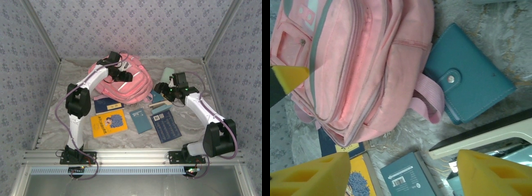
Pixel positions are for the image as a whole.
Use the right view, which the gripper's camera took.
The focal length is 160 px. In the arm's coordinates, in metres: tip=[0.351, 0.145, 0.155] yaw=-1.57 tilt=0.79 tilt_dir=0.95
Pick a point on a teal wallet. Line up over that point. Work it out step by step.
Teal wallet: at (474, 85)
Spot straight below the gripper: (472, 123)
Error right in the picture ≈ 0.007 m
Error up in the picture ≈ 0.046 m
Picture right, in the arm's axes = (cos(yaw), sin(yaw)) = (cos(-1.57), sin(-1.57)) = (0.001, -1.000)
Picture up, in the arm's axes = (-sin(yaw), cos(yaw)) = (1.000, 0.001)
Move = error right · picture right + error up · picture up = 0.007 · (0.001, -1.000) + 0.046 · (1.000, 0.001) = (0.046, -0.007) m
Target = tip + move = (0.351, 0.145) + (0.046, -0.007) = (0.397, 0.138) m
Length of the move = √(0.046² + (-0.007)²) = 0.047 m
Already lined up (within 0.02 m)? 0.047 ≥ 0.02, so no
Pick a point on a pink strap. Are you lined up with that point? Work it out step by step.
Pink strap: at (428, 95)
Spot straight below the gripper: (472, 123)
Error right in the picture ≈ -0.048 m
Error up in the picture ≈ 0.036 m
Picture right, in the arm's axes = (cos(yaw), sin(yaw)) = (cos(-1.57), sin(-1.57)) = (0.001, -1.000)
Picture up, in the arm's axes = (-sin(yaw), cos(yaw)) = (1.000, 0.001)
Move = error right · picture right + error up · picture up = -0.048 · (0.001, -1.000) + 0.036 · (1.000, 0.001) = (0.036, 0.048) m
Target = tip + move = (0.351, 0.145) + (0.036, 0.048) = (0.387, 0.193) m
Length of the move = √(0.036² + 0.048²) = 0.060 m
Lined up (within 0.02 m)? 0.060 ≥ 0.02, so no
